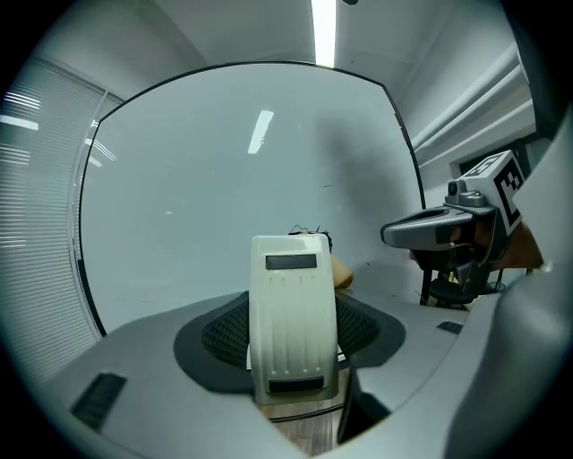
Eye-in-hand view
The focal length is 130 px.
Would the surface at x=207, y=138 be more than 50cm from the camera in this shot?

No

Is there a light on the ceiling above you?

Yes, a long bright light is on the ceiling.

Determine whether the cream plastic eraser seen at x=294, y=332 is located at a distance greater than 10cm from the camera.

No

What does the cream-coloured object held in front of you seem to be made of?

It seems to be made of plastic.

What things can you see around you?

Whiteboard, cream ribbed object, window blinds, ceiling light, another gripper with a patterned marker

